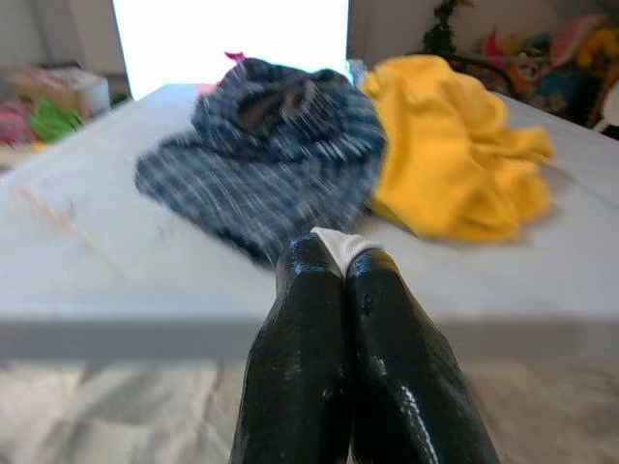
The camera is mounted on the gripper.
Which one is more distant from the lens: the surface at (187, 388) or the surface at (75, 228)? Tell me briefly.
My answer is the surface at (187, 388).
Which of the surface at (14, 222) and the surface at (47, 188) is at the front, depth-wise? Tell me briefly.
Closer: the surface at (14, 222)
Work out how far the surface at (487, 319) is from the camera's viewpoint. Answer in inches. Tell me briefly.
Around 9.8 inches.
Estimate depth: the surface at (300, 179). Answer in inches. Tell me briefly.
I'd say 13.5 inches.
From where this photo was taken, how far away is the surface at (109, 219)? Answer in inches. Tell me briefly.
Its depth is about 12.8 inches.
In the actual world, the surface at (487, 319) is how far from the surface at (187, 388)? Answer in inches. Tell me briefly.
~41.3 inches
Distance between the surface at (109, 219) and the surface at (14, 222) please
Answer in inches. Tell me briefly.
That's roughly 3.0 inches.
